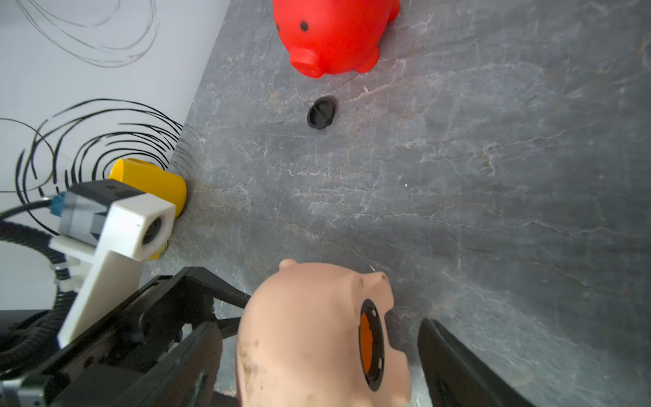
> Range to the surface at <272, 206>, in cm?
28.0
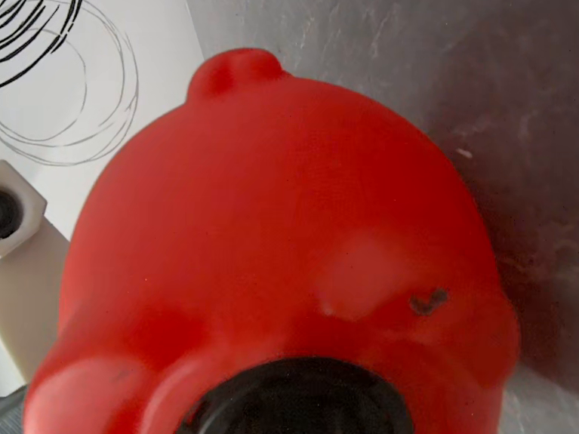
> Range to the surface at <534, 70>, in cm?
9.2
